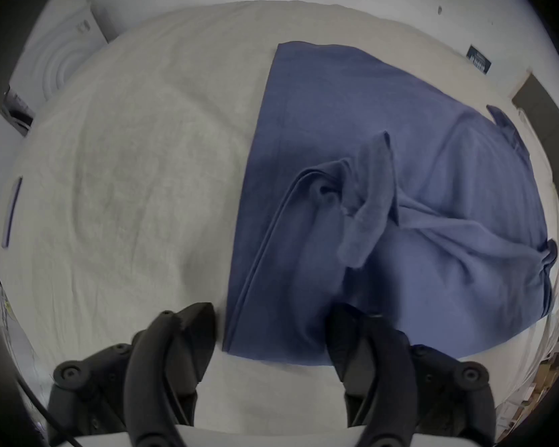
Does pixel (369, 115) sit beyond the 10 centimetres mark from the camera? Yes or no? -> Yes.
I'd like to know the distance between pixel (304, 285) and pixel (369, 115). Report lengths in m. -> 0.191 metres.
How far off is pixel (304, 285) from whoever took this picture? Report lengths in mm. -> 133 millimetres.
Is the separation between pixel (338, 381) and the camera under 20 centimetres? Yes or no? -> Yes.
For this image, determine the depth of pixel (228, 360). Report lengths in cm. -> 10.3 centimetres.
